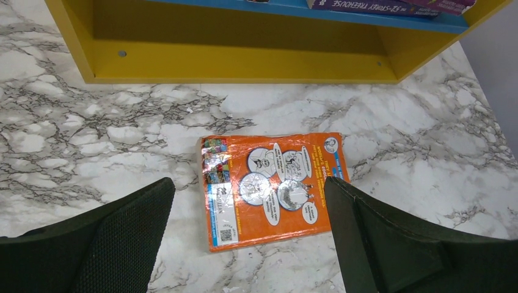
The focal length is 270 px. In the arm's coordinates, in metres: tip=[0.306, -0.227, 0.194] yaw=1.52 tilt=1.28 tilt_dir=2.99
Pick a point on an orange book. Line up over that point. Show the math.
Orange book: pixel (265, 173)
Spot straight below the gripper: (207, 219)
Gap right in the image: about 0.065 m
Gap up in the image: about 0.056 m
Image right, in the arm's axes = (cos(yaw), sin(yaw)) = (cos(1.52), sin(1.52)) = (0.051, 0.999)
Image up, in the arm's axes = (-sin(yaw), cos(yaw)) = (-0.999, 0.051)
Move = gap right * image right + gap up * image up = 0.065 * (0.051, 0.999) + 0.056 * (-0.999, 0.051) = (-0.053, 0.068) m
New position = tip + move = (0.306, -0.227) + (-0.053, 0.068) = (0.253, -0.159) m
Distance to move = sqrt((-0.053)^2 + 0.068^2) = 0.086 m
Lined up before the move (within 0.02 m)? 0.086 >= 0.02, so no
